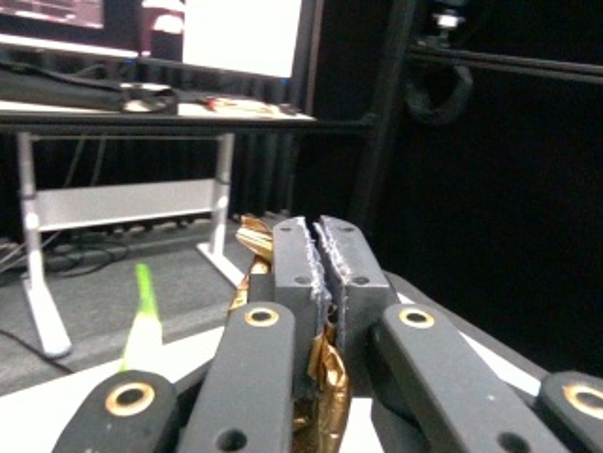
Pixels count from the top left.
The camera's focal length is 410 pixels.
Q1. whats closer to the camera pixel (251, 182) or pixel (400, 180)
A1. It looks like pixel (400, 180) is nearer.

Q2. Can you tell if pixel (232, 85) is closer to the camera than pixel (453, 42)? (Y/N)
A2. N

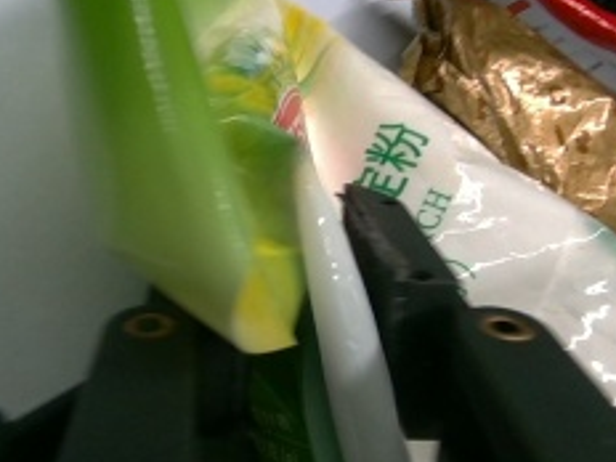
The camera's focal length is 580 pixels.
Q3. whats closer to the camera pixel (487, 354) or pixel (471, 99)
A3. It looks like pixel (487, 354) is nearer.

Q4. Can you tell if pixel (378, 237) is closer to the camera than pixel (184, 367)? (Y/N)
A4. N

